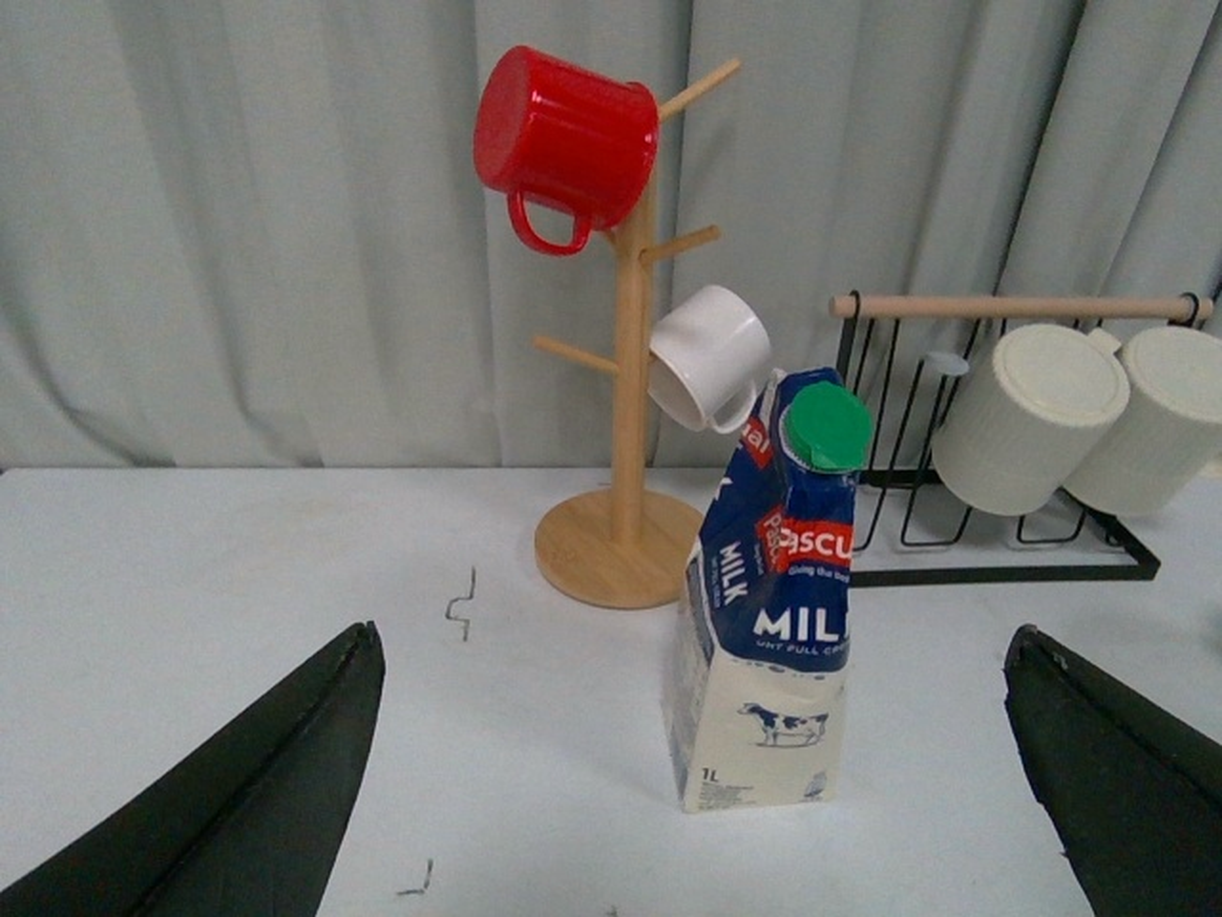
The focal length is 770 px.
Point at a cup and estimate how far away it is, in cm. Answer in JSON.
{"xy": [711, 348], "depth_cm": 46.5}
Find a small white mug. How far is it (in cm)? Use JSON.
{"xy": [1165, 438], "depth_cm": 43.7}
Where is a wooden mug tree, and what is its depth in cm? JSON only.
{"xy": [613, 545], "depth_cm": 52.8}
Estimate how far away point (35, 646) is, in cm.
45.7
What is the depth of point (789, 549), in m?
0.280
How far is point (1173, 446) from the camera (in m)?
0.439
